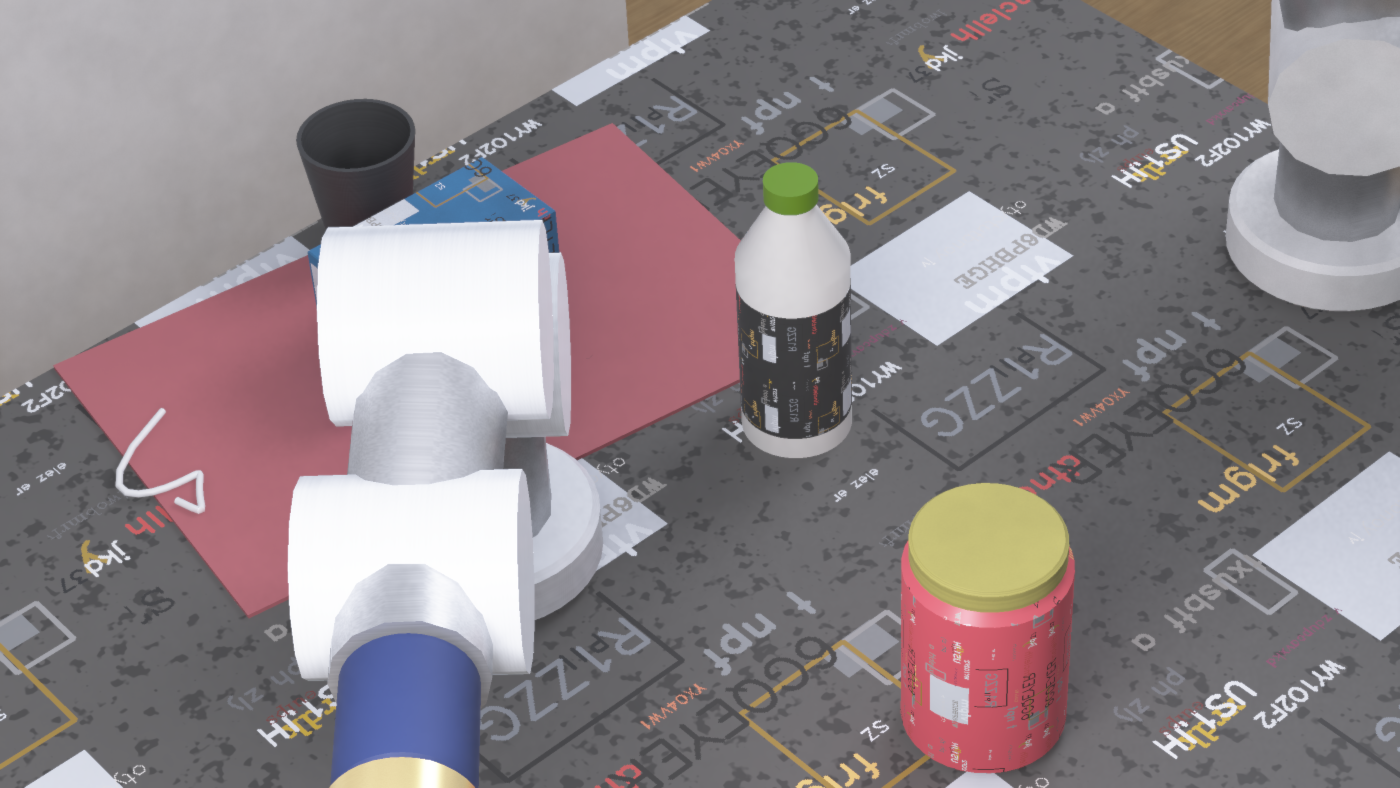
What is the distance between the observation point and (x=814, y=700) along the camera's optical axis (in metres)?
1.623

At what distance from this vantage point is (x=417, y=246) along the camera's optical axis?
4.757 ft

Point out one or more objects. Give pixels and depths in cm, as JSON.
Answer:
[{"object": "cup", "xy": [357, 159], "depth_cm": 191.0}]

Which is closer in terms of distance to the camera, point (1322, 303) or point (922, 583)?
point (922, 583)

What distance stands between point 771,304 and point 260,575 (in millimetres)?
320

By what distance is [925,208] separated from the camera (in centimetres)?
192.1

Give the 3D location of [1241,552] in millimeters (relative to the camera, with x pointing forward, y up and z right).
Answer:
(1690, -87, 297)

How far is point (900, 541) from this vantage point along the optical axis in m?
1.707

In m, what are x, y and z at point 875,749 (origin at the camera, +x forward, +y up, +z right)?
(1.596, -0.184, 0.091)

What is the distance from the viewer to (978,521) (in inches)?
60.08

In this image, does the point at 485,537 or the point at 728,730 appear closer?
the point at 485,537

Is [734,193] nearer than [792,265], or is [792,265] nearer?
[792,265]

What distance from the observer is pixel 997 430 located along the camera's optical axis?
177.0 centimetres

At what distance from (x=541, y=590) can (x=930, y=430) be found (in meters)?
0.262

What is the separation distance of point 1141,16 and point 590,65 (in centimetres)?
97.5

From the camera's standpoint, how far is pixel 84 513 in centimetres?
175.0

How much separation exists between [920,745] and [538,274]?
33.6 centimetres

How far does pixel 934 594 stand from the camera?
1.506m
